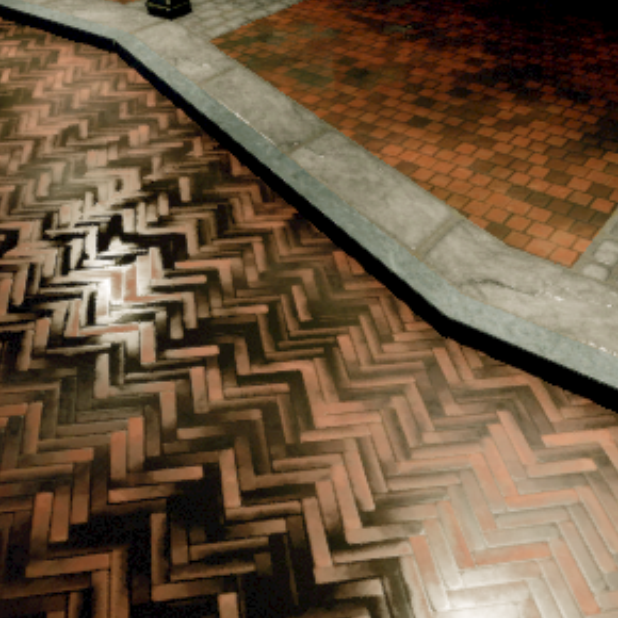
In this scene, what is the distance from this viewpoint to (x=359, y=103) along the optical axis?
6284mm

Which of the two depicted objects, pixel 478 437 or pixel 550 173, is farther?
pixel 550 173

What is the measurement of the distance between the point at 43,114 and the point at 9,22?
264 centimetres

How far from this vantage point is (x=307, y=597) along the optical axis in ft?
8.87

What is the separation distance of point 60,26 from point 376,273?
533 centimetres

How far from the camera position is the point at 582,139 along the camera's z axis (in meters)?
5.86

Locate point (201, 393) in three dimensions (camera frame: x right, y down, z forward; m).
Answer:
(-0.58, 0.46, 3.60)

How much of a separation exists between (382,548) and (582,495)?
1.01 meters

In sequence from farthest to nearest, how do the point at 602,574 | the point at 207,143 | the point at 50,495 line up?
the point at 207,143 > the point at 50,495 > the point at 602,574

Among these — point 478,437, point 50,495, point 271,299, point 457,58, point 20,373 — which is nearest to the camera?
point 50,495

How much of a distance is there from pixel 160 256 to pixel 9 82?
344 centimetres

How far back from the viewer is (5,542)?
285cm

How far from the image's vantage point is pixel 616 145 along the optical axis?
577 cm

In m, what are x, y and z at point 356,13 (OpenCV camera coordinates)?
(0.54, -3.34, 8.25)

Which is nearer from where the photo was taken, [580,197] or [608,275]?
[608,275]

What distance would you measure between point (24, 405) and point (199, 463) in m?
1.01

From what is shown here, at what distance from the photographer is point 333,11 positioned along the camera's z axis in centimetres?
828

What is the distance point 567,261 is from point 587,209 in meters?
0.72

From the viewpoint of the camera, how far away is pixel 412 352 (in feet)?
12.8

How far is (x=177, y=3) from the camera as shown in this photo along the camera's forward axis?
7847 millimetres

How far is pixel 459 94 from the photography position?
6514 millimetres

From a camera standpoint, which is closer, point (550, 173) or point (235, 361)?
point (235, 361)

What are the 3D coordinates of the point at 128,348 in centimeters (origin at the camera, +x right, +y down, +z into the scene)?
(-103, 24, 386)
